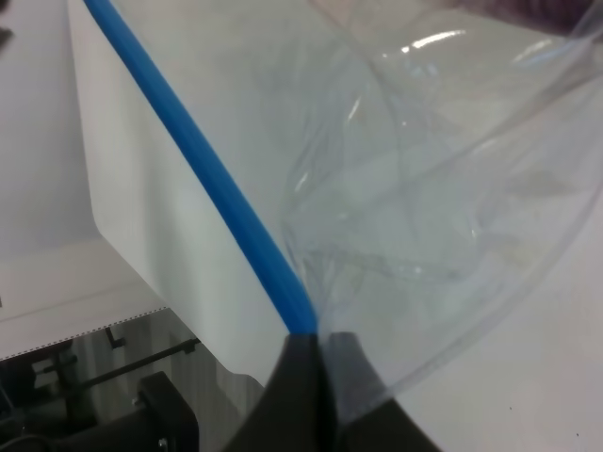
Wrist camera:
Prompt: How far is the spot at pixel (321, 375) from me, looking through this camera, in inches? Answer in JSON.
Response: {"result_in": 3.9}

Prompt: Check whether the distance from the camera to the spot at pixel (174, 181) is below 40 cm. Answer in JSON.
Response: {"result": false}

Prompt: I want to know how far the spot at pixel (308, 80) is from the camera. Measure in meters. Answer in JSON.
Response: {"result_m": 0.338}

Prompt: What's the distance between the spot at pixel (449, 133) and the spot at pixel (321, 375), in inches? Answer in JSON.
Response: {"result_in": 7.4}

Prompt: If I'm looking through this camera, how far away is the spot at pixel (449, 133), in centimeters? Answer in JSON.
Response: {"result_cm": 26.2}

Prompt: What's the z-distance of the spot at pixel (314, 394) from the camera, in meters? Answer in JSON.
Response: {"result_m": 0.092}

